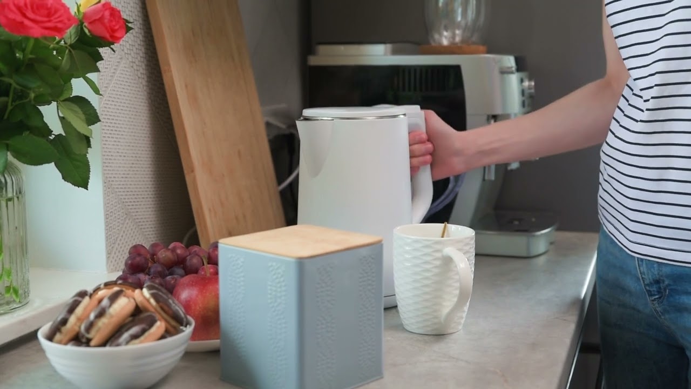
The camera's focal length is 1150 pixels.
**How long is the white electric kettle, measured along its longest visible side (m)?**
roughly 0.2 m

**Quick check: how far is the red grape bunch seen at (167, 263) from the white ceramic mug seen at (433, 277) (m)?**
roughly 0.3 m

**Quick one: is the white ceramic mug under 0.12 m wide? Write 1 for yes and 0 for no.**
1

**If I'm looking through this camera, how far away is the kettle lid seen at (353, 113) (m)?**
roughly 1.2 m

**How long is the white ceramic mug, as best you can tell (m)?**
roughly 0.1 m

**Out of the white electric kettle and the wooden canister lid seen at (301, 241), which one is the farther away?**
the white electric kettle

